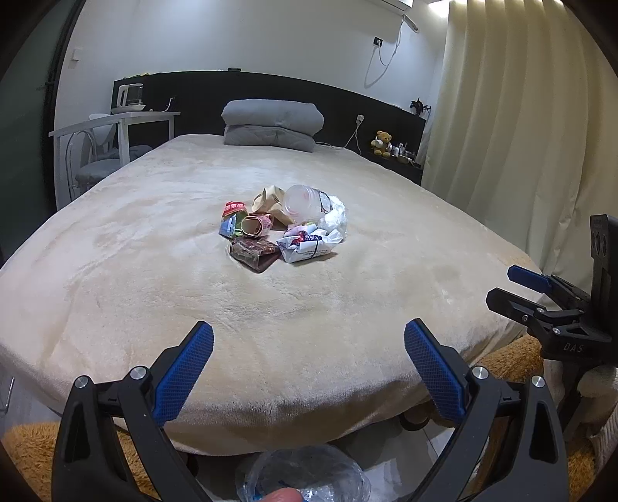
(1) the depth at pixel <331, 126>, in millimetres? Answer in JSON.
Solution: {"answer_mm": 1916}
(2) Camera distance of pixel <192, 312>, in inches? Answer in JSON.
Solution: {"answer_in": 9.2}
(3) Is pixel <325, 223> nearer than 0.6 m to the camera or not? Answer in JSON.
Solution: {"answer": true}
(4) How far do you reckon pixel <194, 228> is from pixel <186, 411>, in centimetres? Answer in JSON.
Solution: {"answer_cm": 27.8}
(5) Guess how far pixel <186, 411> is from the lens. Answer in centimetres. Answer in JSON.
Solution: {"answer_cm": 17.0}
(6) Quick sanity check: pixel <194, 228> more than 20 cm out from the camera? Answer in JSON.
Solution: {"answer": true}
